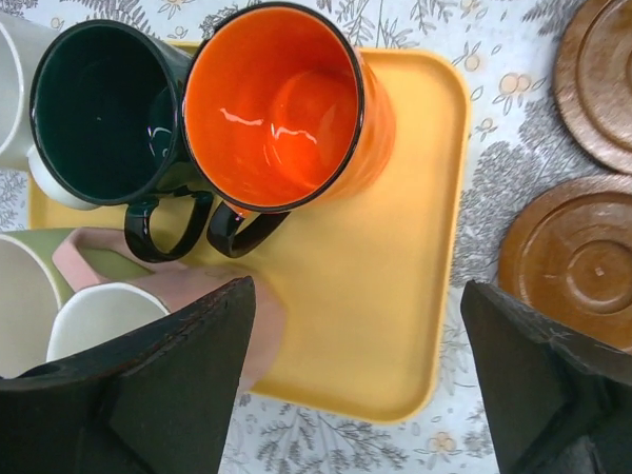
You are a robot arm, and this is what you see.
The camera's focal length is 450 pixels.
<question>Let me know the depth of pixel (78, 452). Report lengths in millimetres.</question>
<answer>About 64 mm.</answer>
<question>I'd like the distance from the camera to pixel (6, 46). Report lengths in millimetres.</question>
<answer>About 274 mm.</answer>
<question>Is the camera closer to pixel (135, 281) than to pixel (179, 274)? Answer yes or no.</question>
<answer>Yes.</answer>
